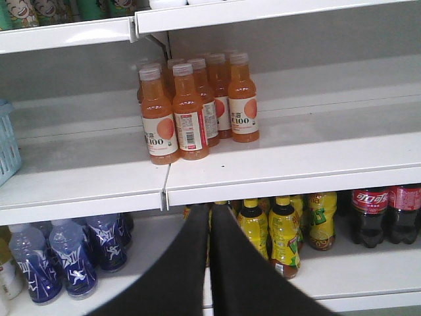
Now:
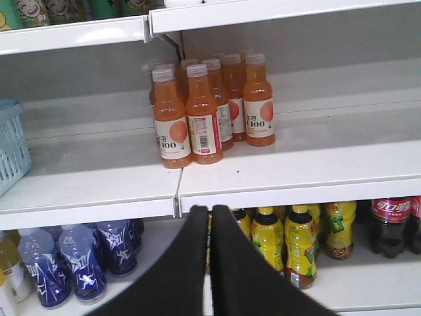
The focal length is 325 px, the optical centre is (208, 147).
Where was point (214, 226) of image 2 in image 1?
on the gripper
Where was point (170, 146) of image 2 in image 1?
[157, 143]
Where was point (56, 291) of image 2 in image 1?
[48, 287]
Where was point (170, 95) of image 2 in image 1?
[156, 94]
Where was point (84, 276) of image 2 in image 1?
[75, 272]
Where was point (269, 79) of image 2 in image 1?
[252, 78]
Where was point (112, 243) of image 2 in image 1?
[102, 240]
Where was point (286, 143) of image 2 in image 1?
[270, 139]
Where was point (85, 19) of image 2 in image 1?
[74, 20]
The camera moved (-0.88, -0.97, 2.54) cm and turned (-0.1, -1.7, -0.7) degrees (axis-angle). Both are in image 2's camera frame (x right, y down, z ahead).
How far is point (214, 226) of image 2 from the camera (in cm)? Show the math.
Same point in image 1: it moves with the camera, so can't triangulate
Depth ~ 9.8 cm
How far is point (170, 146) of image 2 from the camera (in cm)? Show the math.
Same point in image 1: (157, 143)
Lens distortion: small
Corrected for the turn = (157, 143) rotated by (0.1, 1.7, 0.7) degrees = (167, 142)
Parallax in y = 142 - 146 = -4 px, too small to triangulate
Depth ~ 65.2 cm
